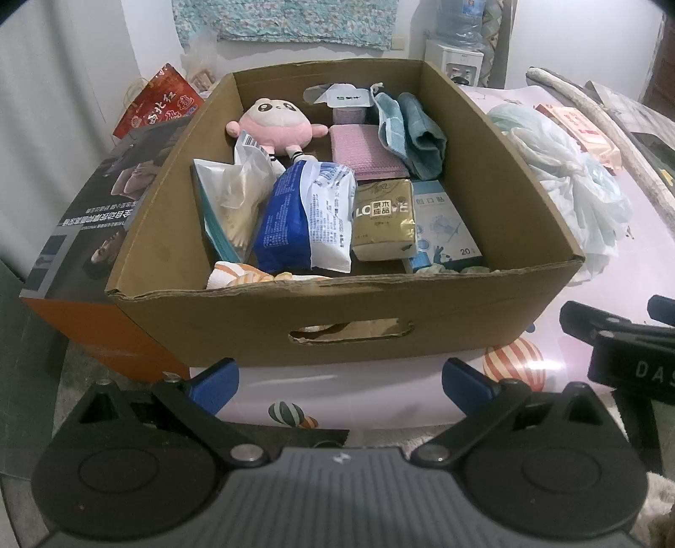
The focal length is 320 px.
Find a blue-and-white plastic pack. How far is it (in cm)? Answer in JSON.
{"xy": [306, 229], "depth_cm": 25.8}
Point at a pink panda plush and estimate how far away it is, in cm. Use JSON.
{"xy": [277, 124], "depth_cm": 33.9}
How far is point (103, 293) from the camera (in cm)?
34.2
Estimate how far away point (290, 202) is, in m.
0.27
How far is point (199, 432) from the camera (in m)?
0.06
